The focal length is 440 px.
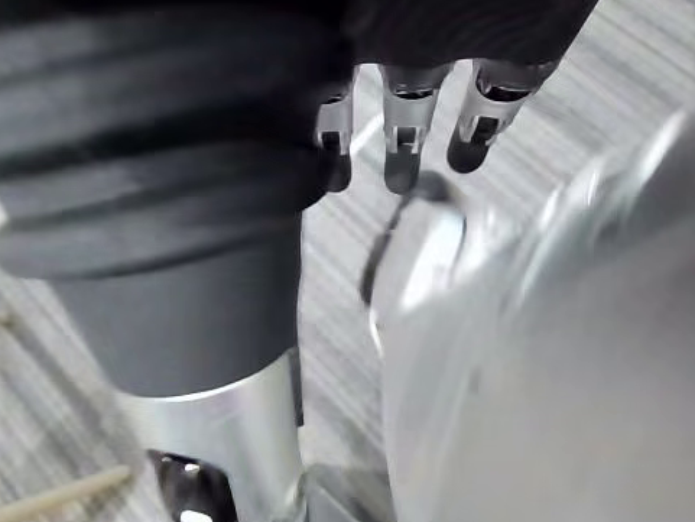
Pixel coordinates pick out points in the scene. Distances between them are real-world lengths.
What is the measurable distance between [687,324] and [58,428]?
33.61 inches

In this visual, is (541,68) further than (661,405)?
Yes

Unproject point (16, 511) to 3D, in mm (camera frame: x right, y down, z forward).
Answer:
(-399, 301, 494)

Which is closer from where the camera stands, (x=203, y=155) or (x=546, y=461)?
(x=203, y=155)

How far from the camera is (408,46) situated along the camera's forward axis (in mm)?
92

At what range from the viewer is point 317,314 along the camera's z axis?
61.1 cm

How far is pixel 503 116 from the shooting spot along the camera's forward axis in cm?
16.3

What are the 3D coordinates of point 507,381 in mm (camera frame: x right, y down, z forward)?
(52, 39, 142)

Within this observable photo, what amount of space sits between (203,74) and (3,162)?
23 millimetres

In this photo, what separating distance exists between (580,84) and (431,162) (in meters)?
0.199

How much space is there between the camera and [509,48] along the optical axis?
9.7 cm

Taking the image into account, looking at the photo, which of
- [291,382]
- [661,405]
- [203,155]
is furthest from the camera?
[661,405]

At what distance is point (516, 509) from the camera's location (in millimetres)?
114

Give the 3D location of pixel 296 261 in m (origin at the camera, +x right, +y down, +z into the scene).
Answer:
(-0.007, 0.000, 0.063)

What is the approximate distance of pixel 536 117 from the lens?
57.8 cm

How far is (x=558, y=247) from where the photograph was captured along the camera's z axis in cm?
11.4

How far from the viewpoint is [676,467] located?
8.9 centimetres

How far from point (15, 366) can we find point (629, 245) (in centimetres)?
90.9

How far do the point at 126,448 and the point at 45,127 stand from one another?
2.484 ft

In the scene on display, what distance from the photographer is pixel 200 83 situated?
0.148ft

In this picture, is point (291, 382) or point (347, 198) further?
point (347, 198)

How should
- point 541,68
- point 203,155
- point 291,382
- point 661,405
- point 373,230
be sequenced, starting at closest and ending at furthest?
point 203,155, point 291,382, point 661,405, point 541,68, point 373,230

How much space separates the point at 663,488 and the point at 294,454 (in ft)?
0.248
